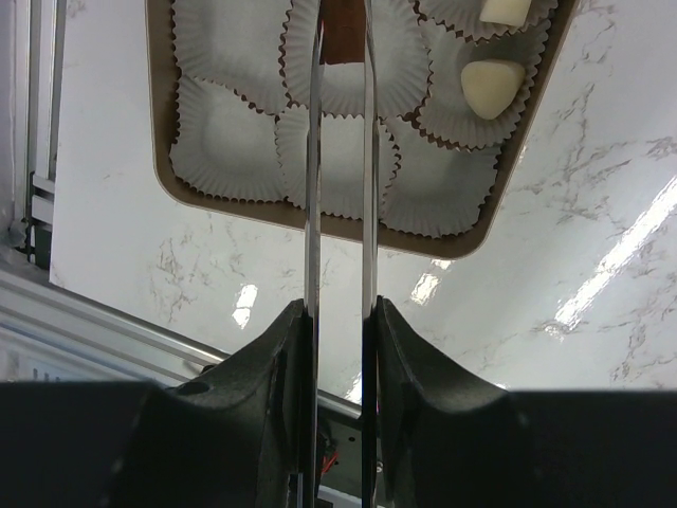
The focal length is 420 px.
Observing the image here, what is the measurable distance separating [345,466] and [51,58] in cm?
41.2

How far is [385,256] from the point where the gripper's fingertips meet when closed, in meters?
0.153

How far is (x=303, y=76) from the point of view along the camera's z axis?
0.220 metres

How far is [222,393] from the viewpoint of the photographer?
2.72 inches

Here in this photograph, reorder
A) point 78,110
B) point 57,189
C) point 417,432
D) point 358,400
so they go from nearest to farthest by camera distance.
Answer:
1. point 417,432
2. point 78,110
3. point 57,189
4. point 358,400

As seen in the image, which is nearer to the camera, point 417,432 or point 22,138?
point 417,432

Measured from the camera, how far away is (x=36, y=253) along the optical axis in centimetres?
35.2

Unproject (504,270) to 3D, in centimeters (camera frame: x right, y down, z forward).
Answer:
(11.3, 1.0, 29.3)

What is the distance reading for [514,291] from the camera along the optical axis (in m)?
0.300

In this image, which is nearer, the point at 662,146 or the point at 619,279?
the point at 662,146

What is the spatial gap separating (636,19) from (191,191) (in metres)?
0.257

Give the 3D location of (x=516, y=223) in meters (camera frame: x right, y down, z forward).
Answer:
(0.114, -0.021, 0.275)

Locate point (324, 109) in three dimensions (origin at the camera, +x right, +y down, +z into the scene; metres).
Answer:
(-0.011, -0.079, 0.225)

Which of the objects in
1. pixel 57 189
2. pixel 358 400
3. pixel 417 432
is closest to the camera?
pixel 417 432

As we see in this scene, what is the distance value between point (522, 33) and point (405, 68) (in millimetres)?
58

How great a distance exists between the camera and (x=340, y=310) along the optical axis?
1.069 ft

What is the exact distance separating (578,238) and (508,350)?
104 mm

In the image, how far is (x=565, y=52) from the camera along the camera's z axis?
225 millimetres

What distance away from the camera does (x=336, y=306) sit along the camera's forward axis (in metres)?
0.324

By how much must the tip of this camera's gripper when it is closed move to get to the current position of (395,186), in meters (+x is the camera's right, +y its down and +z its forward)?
(0.031, -0.059, 0.092)

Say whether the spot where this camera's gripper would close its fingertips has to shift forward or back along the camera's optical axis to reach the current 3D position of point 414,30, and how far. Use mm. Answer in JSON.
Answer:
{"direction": "forward", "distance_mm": 57}

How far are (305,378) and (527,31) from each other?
0.192 meters

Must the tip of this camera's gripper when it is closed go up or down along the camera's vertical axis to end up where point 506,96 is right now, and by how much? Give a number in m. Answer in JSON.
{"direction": "up", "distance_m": 0.101}

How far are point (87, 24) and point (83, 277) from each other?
19.1 centimetres

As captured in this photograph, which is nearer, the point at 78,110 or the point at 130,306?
the point at 78,110

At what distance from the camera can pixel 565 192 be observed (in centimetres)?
26.1

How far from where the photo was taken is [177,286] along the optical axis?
0.331 metres
